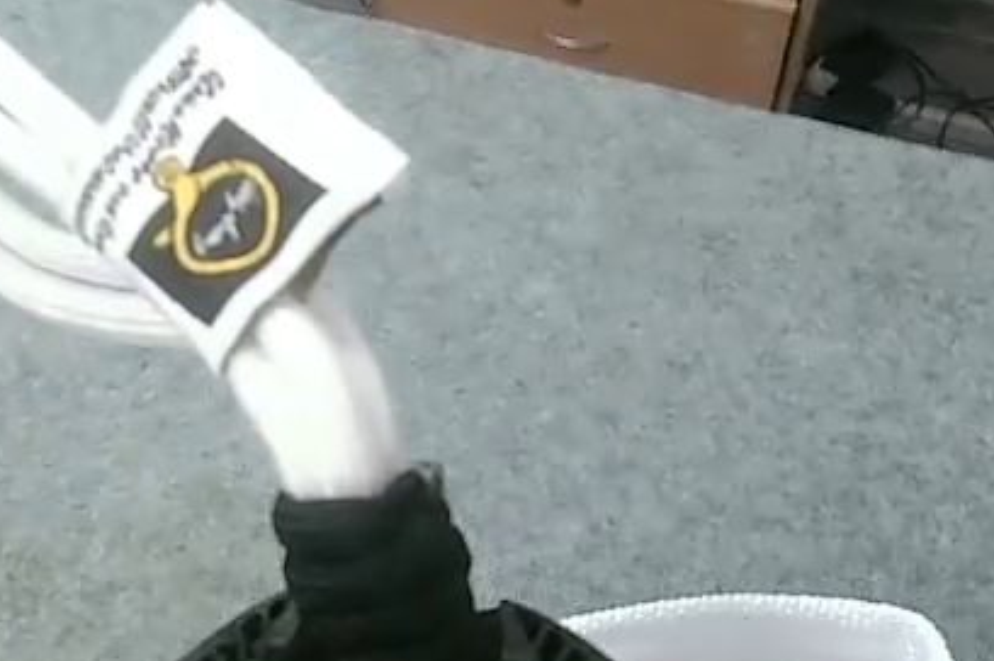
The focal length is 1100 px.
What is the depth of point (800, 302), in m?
0.40
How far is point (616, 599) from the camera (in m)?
0.36
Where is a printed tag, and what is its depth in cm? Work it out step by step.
Location: (227, 173)
Edge pixels: (127, 91), (310, 262)
Apparent size = √((310 − 127)² + (262 − 91)²) = 250 px
Real size ≈ 2.8 cm
Depth = focal length × real size / apparent size = 1100 × 2.8 / 250 = 12.3 cm
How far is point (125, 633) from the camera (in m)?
0.37
